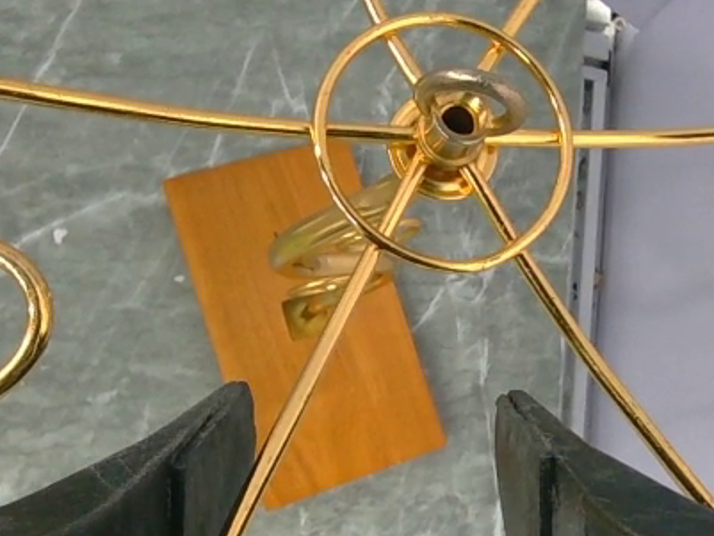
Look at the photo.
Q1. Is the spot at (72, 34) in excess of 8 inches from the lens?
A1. Yes.

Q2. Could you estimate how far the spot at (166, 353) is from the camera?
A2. 17.4 inches.

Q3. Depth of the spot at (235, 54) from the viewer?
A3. 19.0 inches.

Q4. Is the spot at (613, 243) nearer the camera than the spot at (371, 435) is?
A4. No.

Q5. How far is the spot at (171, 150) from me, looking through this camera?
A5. 18.3 inches.

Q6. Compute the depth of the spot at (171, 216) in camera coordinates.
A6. 18.0 inches.

